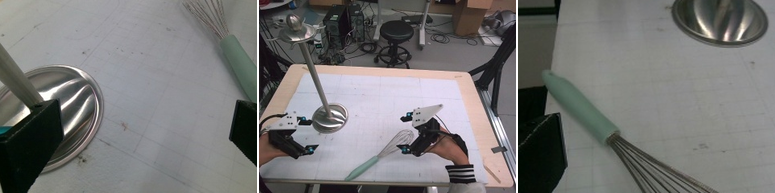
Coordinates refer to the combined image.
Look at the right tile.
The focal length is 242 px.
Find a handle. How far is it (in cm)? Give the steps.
Position in the image: (579, 106)
Opposite edges: (570, 113), (585, 98)
Apparent size = √((585 − 570)² + (113 − 98)²) = 21 px
Physical size ≈ 2.3 cm
Distance = focal length × physical size ÷ apparent size = 242 × 2.3 ÷ 21 = 26.5 cm
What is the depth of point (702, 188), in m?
0.22
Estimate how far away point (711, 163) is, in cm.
23.4
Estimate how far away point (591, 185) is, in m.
0.22
